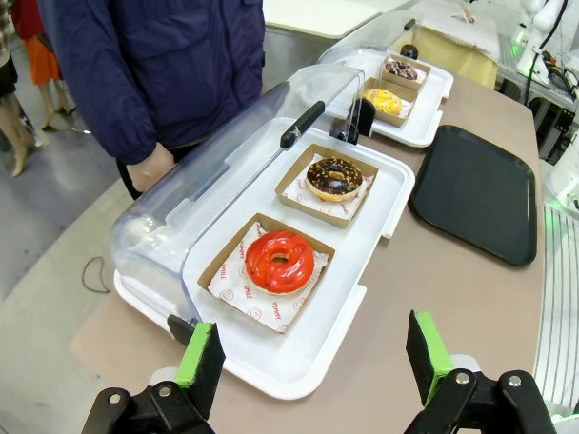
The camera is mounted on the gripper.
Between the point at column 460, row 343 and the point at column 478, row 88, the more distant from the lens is the point at column 478, row 88.
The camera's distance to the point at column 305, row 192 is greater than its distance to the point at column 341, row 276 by 3.9 in.
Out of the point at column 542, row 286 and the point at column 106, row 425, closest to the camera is the point at column 106, row 425.
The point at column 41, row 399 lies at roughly 38.8 in from the camera.
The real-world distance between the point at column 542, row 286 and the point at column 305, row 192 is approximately 17.9 in.
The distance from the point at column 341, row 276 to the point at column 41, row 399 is 53.2 in.
